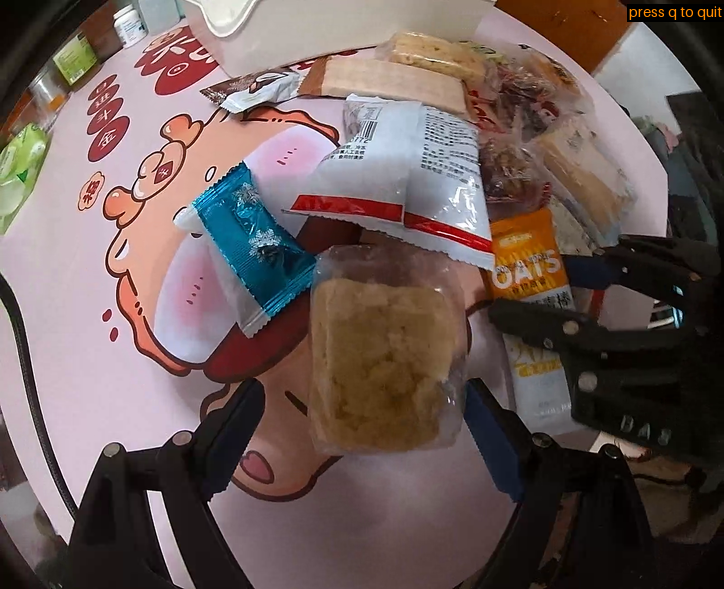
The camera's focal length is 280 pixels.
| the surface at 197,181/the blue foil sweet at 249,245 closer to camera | the blue foil sweet at 249,245 |
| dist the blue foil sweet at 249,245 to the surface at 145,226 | 88 mm |
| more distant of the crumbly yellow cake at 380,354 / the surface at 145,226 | the surface at 145,226 |
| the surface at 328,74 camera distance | 147 mm |
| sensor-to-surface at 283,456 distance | 116 mm |
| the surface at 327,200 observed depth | 113 mm |
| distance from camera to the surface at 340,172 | 110 mm |
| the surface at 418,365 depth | 102 mm |
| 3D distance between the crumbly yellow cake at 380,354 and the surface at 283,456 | 71 mm |
